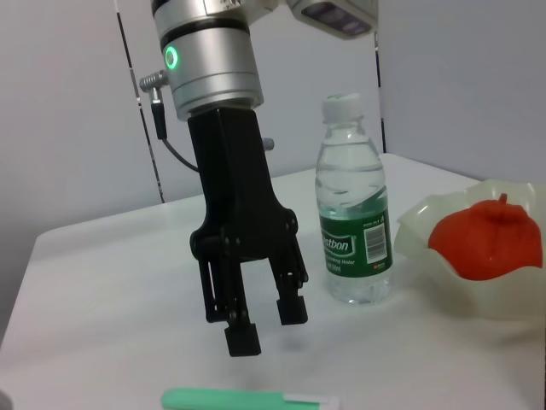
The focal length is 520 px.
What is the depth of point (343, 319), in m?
0.441
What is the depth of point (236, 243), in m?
0.305
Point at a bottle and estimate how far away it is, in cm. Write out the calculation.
Pixel: (354, 202)
Opposite edges: (339, 96), (364, 303)
Span in pixels = √((364 - 339)² + (303 - 96)²) = 209 px
Real span ≈ 18.0 cm
Depth = focal length · real span / span in pixels = 520 · 18.0 / 209 = 44.8 cm
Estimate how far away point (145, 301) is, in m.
0.528
